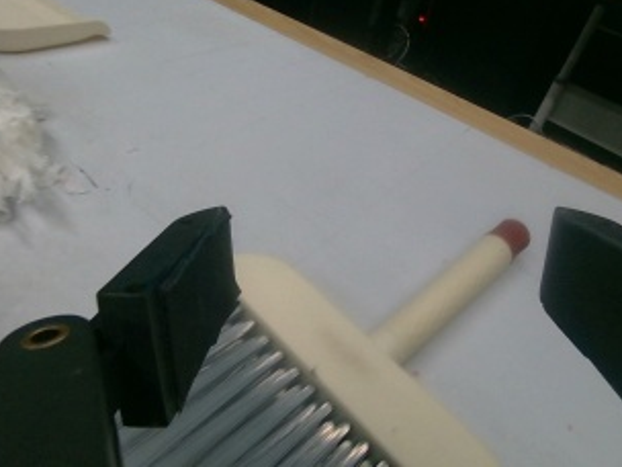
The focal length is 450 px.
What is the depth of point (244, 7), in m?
0.58
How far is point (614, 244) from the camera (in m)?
0.08
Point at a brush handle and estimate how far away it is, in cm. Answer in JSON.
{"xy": [461, 283], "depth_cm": 25.0}
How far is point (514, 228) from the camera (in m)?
0.28
